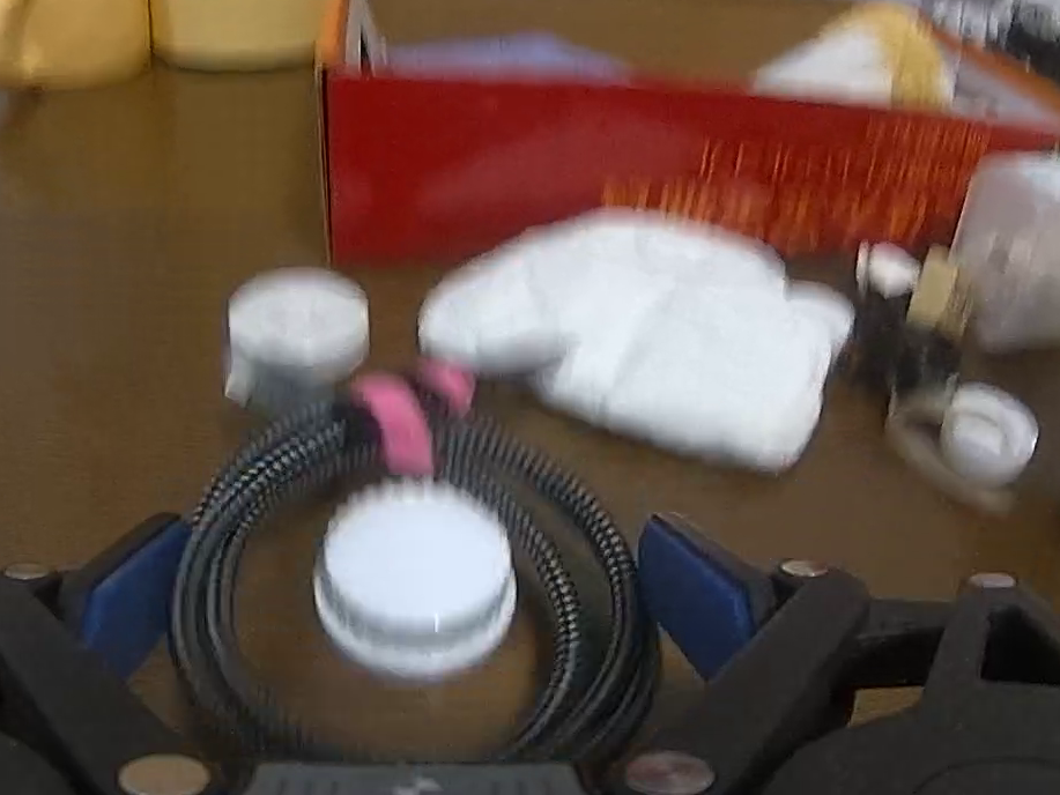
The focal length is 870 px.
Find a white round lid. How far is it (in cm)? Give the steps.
Location: (412, 581)
Opposite edges: (313, 580), (516, 580)
Apparent size = 516 - 313 = 203 px
Physical size ≈ 4.0 cm
Distance = focal length · physical size / apparent size = 870 · 4.0 / 203 = 17.1 cm
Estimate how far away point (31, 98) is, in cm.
45.6
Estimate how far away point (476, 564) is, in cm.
16.1
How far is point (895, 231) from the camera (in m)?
0.284
